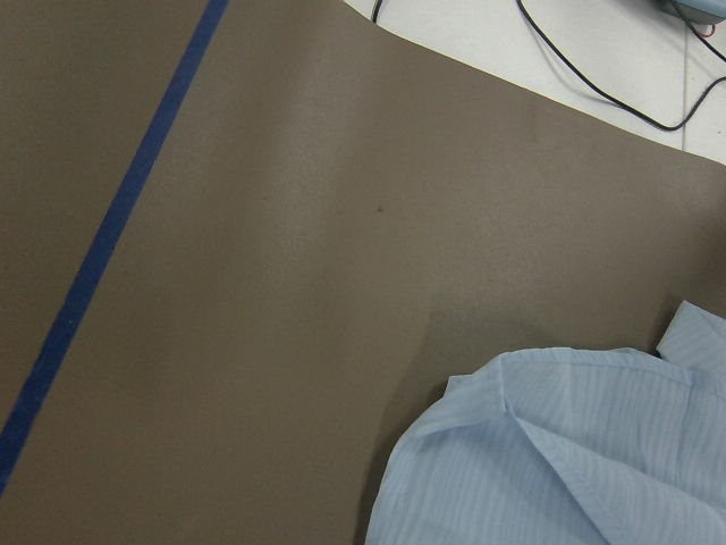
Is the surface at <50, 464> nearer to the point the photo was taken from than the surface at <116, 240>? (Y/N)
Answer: Y.
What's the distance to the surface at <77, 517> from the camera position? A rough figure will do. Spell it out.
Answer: Twenty-one centimetres.
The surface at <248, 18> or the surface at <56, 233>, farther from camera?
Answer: The surface at <248, 18>.
